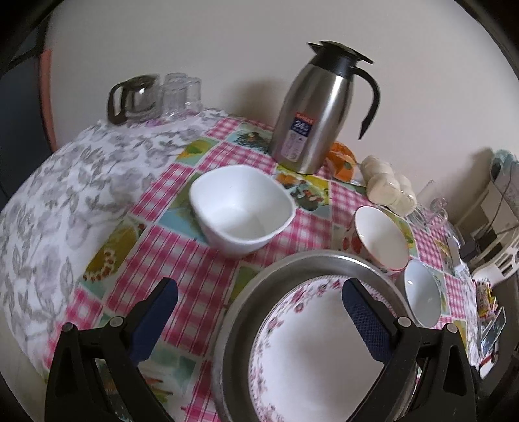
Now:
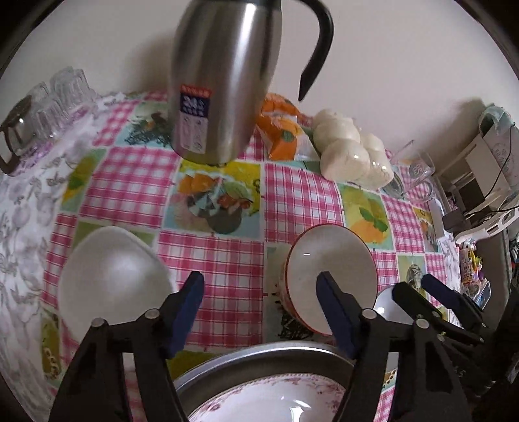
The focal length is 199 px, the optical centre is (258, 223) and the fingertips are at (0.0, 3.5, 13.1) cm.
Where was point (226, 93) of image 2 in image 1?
[318, 127]
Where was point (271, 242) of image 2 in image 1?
[336, 223]
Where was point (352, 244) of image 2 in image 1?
[391, 229]
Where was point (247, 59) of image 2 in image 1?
[333, 108]
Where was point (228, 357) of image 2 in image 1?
[321, 253]
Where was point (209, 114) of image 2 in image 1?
[308, 135]
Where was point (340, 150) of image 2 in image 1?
[381, 178]
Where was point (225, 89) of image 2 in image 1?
[318, 123]
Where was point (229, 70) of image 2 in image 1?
[323, 112]
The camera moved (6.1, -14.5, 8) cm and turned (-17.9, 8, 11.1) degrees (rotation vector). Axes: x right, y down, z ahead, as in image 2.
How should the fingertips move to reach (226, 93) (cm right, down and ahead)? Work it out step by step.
In image 1: (318, 127)
Lens distortion: too large to triangulate
Depth by eye: about 17.0 cm
Right of the camera: about -3.2 cm
Down from the camera: about -13.1 cm
Offset = (right, down, depth) - fingertips = (-3.2, -13.1, 17.0) - (0.0, 3.5, 13.1) = (-3.2, -16.6, 3.9) cm
Between the fingers? no
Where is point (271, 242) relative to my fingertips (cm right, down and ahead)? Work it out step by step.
In image 1: (336, 223)
Lens distortion: small
Corrected for the turn = (336, 223) rotated by (17.9, -8, -11.1) degrees = (301, 147)
Disparity in y = 147 - 242 = -95 px
Pixels from centre = 147 - 223 = -76 px
Depth = (focal length * move down - pixels from centre * move ahead) / disparity = (199 * (-14.5) - (-76) * 8) / (-95) = (-2885.5 - (-608)) / (-95) = -2277.5 / (-95) = 24.0 cm
Right of the camera = (x - centre x) * depth / focal length = (271 - 258) * 24.0 / 199 = 1.6 cm
Down from the camera = (y - centre y) * depth / focal length = (242 - 223) * 24.0 / 199 = 2.3 cm
Offset = (right, down, depth) - fingertips = (1.6, 2.3, 24.0) - (0.0, 3.5, 13.1) = (1.6, -1.2, 10.9) cm
Between the fingers? no
